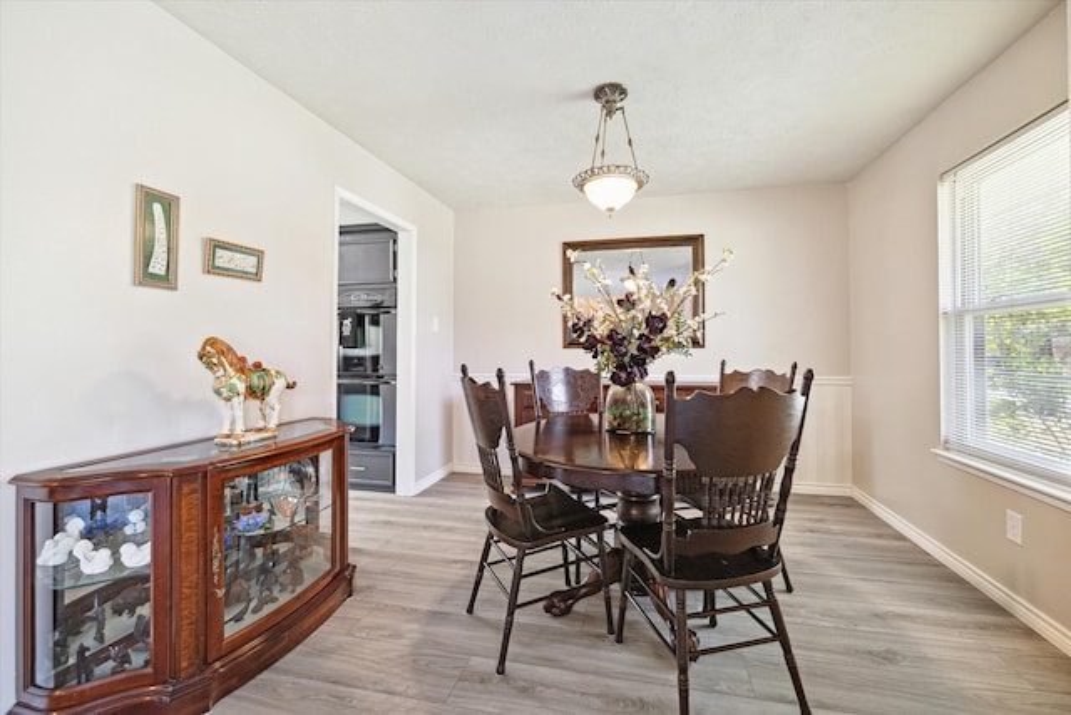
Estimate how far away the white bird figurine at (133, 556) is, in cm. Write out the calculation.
Edge pixels: (119, 555), (151, 555)
True span ≈ 9.9 cm
Apparent span = 151 - 119 = 32 px
Focal length ≈ 470 px
Distance = focal length * true span / apparent span = 470 * 9.9 / 32 = 145.4 cm
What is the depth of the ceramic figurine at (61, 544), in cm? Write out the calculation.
Edge pixels: (82, 518), (42, 566)
True span ≈ 18.7 cm
Apparent span = sqrt((82 - 42)^2 + (566 - 518)^2) = 62 px
Distance = focal length * true span / apparent span = 470 * 18.7 / 62 = 141.8 cm
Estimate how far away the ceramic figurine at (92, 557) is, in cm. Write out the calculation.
Edge pixels: (72, 554), (112, 554)
True span ≈ 12.3 cm
Apparent span = 112 - 72 = 40 px
Distance = focal length * true span / apparent span = 470 * 12.3 / 40 = 144.5 cm
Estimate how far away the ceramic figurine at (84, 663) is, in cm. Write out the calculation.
Edge pixels: (82, 643), (83, 683)
True span ≈ 12.1 cm
Apparent span = sqrt((83 - 82)^2 + (683 - 643)^2) = 40 px
Distance = focal length * true span / apparent span = 470 * 12.1 / 40 = 142.2 cm
